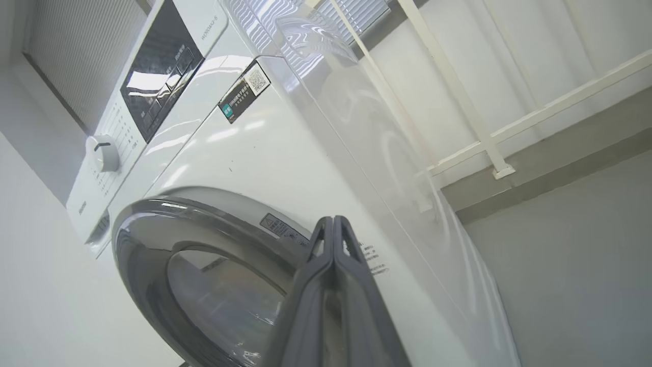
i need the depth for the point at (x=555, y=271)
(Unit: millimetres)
~594 mm.
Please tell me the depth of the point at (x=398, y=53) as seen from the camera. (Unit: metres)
~0.893 m.
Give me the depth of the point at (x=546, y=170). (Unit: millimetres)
~805 mm.
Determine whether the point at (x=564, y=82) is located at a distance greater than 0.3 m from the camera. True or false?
True.
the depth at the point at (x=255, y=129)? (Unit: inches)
~10.0 in.
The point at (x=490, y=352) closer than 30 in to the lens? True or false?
True.
